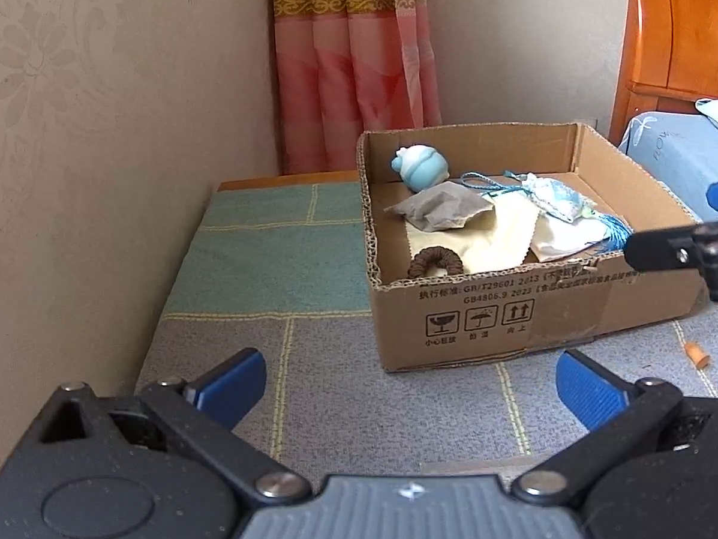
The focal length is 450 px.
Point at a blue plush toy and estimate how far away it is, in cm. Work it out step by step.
Position in the image: (420, 168)
Edge pixels: (402, 180), (438, 151)
Size in pixels = sqrt((438 - 402)^2 + (180 - 151)^2) = 46 px
Real size: about 4.6 cm
Depth = focal length * real size / size in pixels = 450 * 4.6 / 46 = 45.0 cm
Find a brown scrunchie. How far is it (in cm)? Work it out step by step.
Position in the image: (436, 263)
Edge pixels: (409, 264), (461, 259)
Size in pixels = sqrt((461 - 409)^2 + (264 - 259)^2) = 52 px
Real size: about 3.9 cm
Depth = focal length * real size / size in pixels = 450 * 3.9 / 52 = 33.8 cm
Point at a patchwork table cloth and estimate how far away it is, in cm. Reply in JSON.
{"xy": [273, 264], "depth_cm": 38.1}
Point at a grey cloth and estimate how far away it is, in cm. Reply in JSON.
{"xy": [447, 207], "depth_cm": 37.9}
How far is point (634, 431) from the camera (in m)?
0.070
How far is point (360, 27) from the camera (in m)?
0.764
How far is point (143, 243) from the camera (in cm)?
32.9
